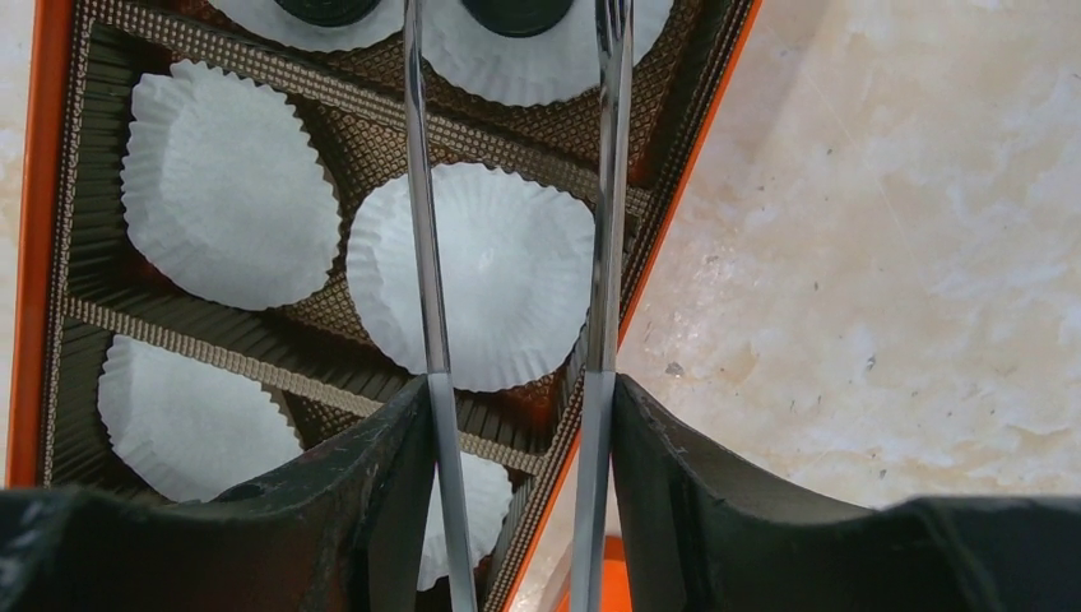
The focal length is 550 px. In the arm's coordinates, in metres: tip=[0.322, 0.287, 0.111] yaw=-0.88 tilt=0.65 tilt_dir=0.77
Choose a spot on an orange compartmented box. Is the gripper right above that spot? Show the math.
Orange compartmented box: at (96, 293)
Spot straight below the gripper: (541, 315)
Gap right in the picture ≈ -0.165 m
Gap up in the picture ≈ 0.012 m
Picture right, in the arm's axes = (cos(yaw), sin(yaw)) = (cos(-0.88), sin(-0.88)) = (0.637, -0.771)
Picture up, in the arm's axes = (-sin(yaw), cos(yaw)) = (0.771, 0.637)
Move = gap right * picture right + gap up * picture up = -0.165 * (0.637, -0.771) + 0.012 * (0.771, 0.637) = (-0.096, 0.135) m
Goal = tip + move = (0.322, 0.287) + (-0.096, 0.135) = (0.226, 0.422) m
Distance to move = sqrt((-0.096)^2 + 0.135^2) = 0.166 m
Lined up (within 0.02 m)? 0.166 >= 0.02, so no
